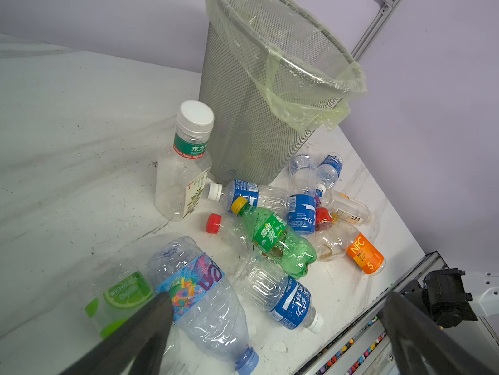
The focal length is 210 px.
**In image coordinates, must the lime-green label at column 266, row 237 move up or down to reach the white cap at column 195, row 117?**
Up

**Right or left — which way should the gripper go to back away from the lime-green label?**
Right

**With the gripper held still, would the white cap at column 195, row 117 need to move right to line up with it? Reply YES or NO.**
YES

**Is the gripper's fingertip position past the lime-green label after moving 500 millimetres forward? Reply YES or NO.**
YES

